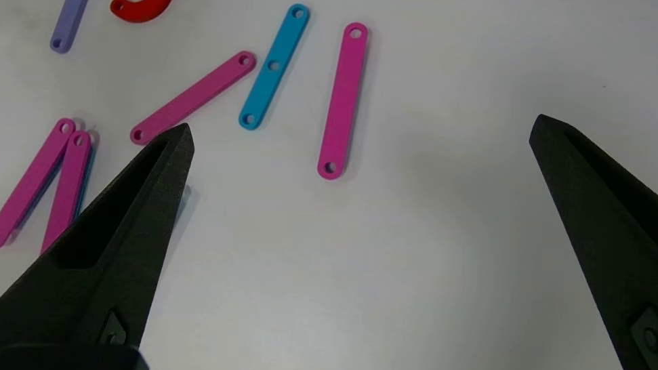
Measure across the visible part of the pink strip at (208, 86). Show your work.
Physical size ≈ 13.2 cm
Edges: (133, 141), (253, 55)
Size in the image = √((253 − 133)² + (141 − 55)²) = 148 px
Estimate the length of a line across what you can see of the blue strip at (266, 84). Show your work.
Physical size ≈ 11.9 cm
Edges: (246, 128), (303, 5)
Size in the image = √((303 − 246)² + (128 − 5)²) = 136 px
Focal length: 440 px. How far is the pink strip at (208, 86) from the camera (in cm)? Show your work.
Depth = focal length × physical size / size in the image = 440 × 13.2 / 148 = 39.2 cm
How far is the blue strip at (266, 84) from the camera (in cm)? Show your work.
Depth = focal length × physical size / size in the image = 440 × 11.9 / 136 = 38.5 cm
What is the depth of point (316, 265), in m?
0.344
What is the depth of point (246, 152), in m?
0.373
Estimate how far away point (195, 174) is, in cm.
37.6
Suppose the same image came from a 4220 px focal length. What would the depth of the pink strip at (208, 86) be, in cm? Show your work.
Depth = focal length × physical size / size in the image = 4220 × 13.2 / 148 = 376.4 cm
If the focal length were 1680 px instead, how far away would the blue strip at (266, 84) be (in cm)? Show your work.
Depth = focal length × physical size / size in the image = 1680 × 11.9 / 136 = 147.0 cm
